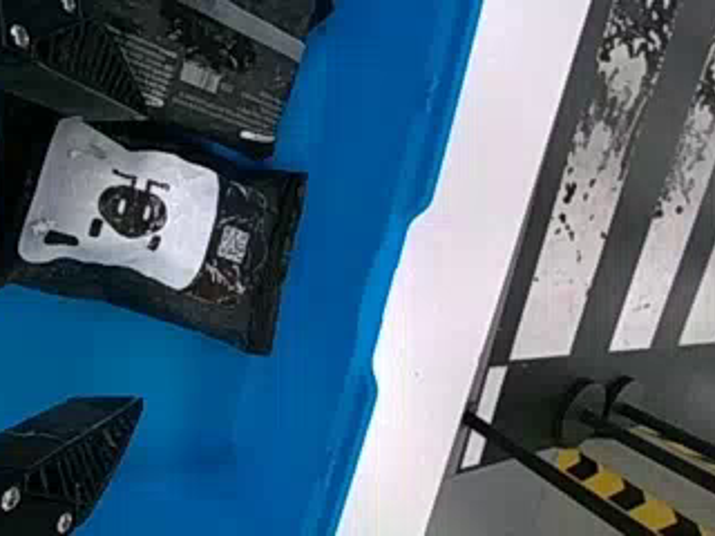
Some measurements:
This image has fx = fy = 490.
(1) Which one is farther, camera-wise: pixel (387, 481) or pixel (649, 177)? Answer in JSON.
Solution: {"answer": "pixel (649, 177)"}
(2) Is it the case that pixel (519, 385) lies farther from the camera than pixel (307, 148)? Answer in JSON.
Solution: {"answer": true}
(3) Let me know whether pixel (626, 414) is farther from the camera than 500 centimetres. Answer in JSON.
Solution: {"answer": false}
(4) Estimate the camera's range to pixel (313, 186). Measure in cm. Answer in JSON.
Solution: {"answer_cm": 25.1}
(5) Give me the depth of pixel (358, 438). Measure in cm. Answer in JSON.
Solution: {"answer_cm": 23.2}
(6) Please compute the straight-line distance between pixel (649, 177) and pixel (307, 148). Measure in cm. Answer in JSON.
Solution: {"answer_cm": 216.7}
